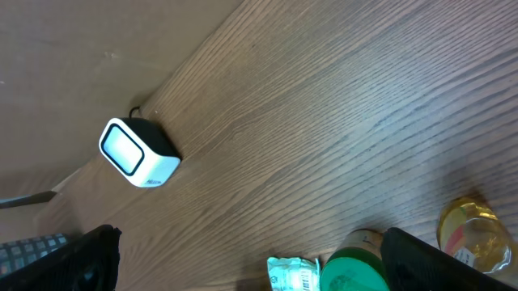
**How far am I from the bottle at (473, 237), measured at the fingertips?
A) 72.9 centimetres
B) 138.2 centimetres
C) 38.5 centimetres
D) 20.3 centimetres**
D) 20.3 centimetres

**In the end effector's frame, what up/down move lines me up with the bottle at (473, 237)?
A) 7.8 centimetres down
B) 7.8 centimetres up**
A) 7.8 centimetres down

